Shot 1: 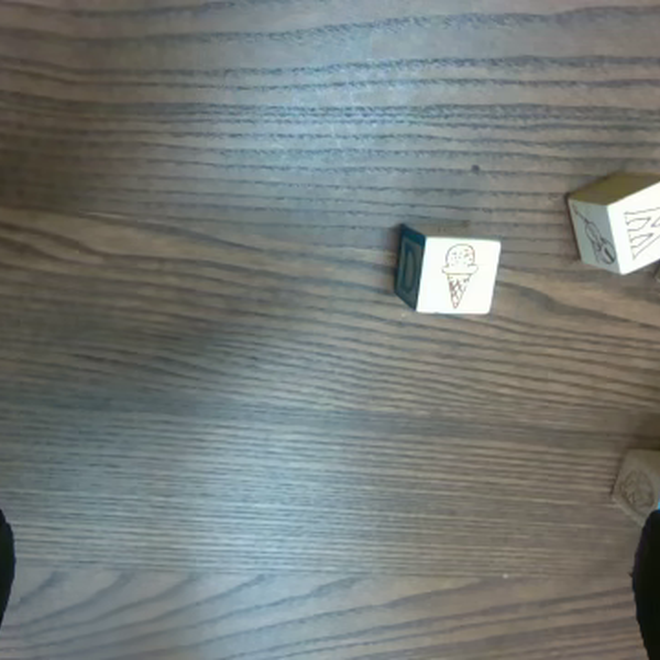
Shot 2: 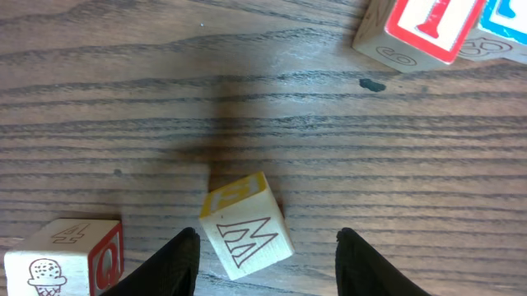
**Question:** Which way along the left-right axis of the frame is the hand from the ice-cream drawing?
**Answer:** Right.

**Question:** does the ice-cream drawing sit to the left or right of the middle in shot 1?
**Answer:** Right.

